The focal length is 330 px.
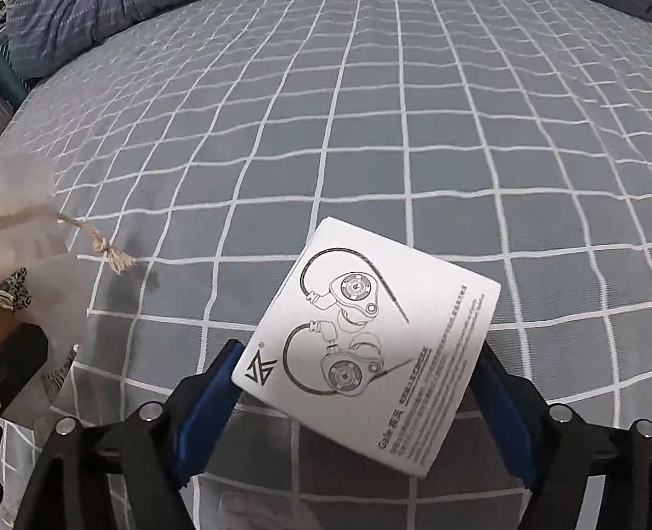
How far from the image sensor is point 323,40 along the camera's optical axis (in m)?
0.289

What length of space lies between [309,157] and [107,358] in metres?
0.180

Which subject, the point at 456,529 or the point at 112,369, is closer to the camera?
the point at 456,529

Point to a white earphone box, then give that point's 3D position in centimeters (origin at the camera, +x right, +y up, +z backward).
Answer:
(373, 334), at (1.5, -2.3, -10.6)

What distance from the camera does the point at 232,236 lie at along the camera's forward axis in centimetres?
18.7

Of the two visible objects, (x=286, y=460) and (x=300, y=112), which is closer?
(x=286, y=460)

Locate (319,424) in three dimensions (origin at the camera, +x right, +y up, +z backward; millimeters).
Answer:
(-3, -50, -96)

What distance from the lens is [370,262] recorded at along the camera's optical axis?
0.118 m

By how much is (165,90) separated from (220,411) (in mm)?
346

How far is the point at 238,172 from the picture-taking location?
0.211 m

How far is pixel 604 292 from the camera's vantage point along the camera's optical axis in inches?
5.02

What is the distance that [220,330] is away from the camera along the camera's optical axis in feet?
0.532

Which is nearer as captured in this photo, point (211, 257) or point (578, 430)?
point (578, 430)

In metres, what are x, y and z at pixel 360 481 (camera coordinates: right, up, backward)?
(0.012, -0.093, -0.120)

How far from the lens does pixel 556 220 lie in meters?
0.152

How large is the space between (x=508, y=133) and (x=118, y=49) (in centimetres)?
69.4

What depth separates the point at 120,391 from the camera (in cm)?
15.5

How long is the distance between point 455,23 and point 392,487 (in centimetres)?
41.7
